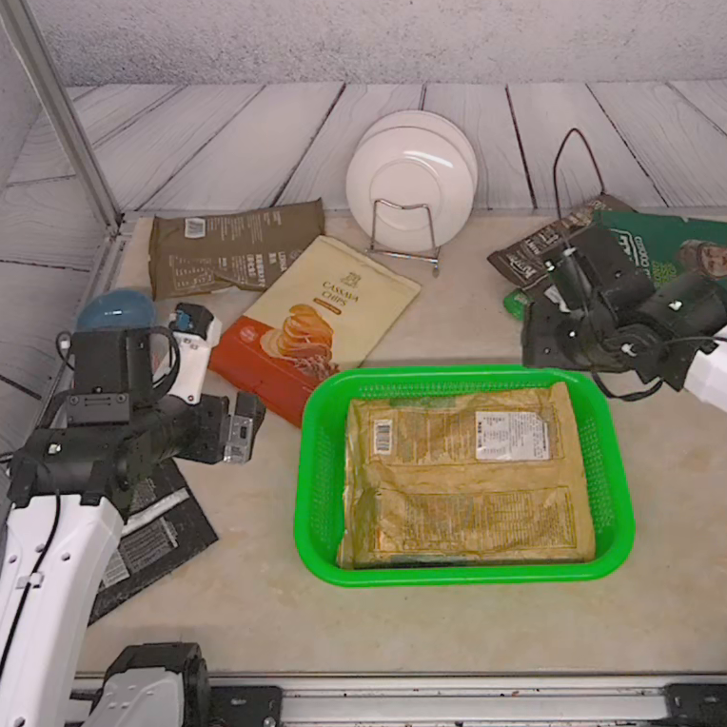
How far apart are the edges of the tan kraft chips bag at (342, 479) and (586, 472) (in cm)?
29.8
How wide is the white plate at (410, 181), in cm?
20.4
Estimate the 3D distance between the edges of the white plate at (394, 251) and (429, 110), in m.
0.222
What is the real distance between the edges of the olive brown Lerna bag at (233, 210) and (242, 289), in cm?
17.6
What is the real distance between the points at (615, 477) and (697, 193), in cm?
60.6
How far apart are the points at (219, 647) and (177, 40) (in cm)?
78.9
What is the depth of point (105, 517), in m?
0.495
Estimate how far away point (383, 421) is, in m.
0.904
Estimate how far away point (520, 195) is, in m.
1.238
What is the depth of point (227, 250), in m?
1.175
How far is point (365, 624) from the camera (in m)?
0.816
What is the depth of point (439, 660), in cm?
79.2
